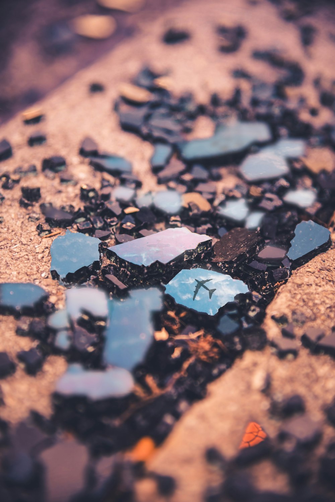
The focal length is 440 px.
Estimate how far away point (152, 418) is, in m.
0.107
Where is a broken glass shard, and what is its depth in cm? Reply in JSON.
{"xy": [161, 247], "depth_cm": 13.3}
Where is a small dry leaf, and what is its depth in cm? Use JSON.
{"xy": [94, 26], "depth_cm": 26.3}
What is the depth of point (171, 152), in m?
0.166
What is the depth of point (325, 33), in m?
0.230
